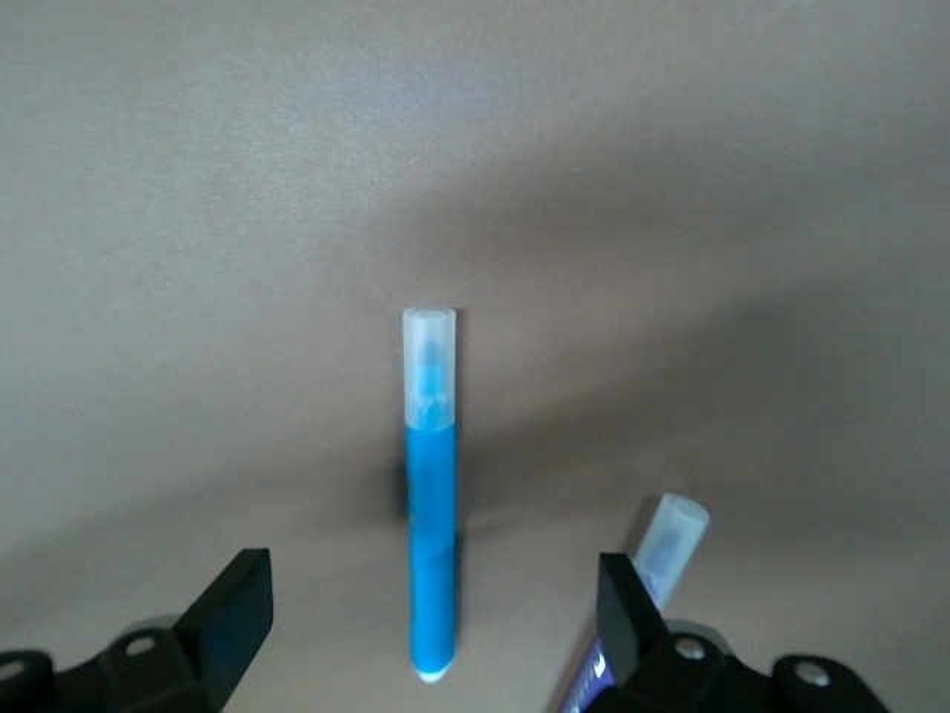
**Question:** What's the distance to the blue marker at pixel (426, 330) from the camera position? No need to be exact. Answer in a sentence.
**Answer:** The camera is 17 centimeters from the blue marker at pixel (426, 330).

